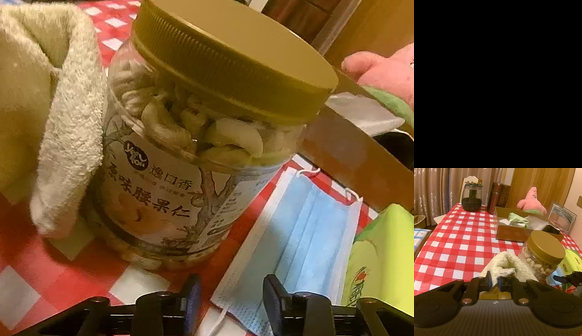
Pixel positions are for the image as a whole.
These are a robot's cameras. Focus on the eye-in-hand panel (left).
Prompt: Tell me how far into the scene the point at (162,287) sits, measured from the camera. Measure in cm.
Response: 15.6cm

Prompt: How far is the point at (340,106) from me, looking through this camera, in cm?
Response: 33.7cm

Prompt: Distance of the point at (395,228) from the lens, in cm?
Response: 15.1cm

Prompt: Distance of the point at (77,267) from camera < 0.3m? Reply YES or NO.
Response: YES

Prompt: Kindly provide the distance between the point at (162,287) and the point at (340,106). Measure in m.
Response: 0.300m

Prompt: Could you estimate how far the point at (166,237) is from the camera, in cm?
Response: 14.0cm

